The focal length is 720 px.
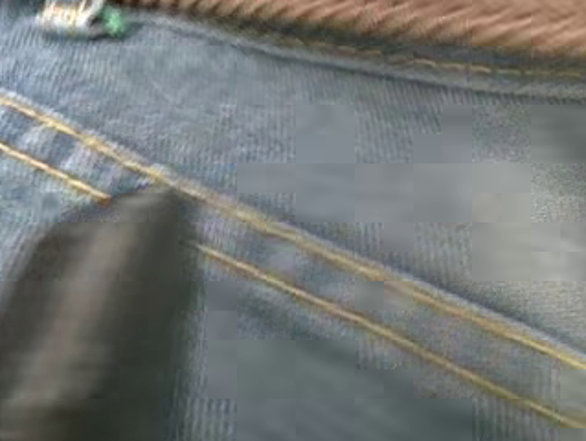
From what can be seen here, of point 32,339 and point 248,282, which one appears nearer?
point 32,339

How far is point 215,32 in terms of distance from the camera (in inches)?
4.90

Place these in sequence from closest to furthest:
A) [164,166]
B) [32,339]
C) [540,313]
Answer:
[32,339] → [540,313] → [164,166]

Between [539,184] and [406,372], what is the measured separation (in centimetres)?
3.2

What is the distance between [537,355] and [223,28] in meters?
0.074

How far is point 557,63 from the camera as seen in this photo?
96 millimetres

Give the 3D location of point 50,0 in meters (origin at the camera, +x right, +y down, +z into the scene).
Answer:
(-0.047, -0.042, 0.138)

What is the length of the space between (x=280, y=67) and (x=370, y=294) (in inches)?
1.67

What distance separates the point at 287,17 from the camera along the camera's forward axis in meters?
0.110

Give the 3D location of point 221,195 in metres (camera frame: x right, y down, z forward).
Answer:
(-0.011, -0.004, 0.116)

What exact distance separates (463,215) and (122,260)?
0.161ft

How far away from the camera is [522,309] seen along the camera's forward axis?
9.3 centimetres

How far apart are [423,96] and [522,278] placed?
1.24 inches

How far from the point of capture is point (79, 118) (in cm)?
12.9

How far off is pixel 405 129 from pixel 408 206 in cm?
1.3

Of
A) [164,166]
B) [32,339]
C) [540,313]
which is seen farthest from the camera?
[164,166]

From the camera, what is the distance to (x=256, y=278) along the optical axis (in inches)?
4.26

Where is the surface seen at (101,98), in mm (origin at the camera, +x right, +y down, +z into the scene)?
(-34, -22, 129)

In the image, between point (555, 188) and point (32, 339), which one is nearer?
point (32, 339)

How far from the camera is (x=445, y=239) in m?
0.101

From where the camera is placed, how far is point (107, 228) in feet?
0.254

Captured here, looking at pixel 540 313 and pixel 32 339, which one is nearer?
pixel 32 339

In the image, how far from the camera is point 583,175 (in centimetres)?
9.8
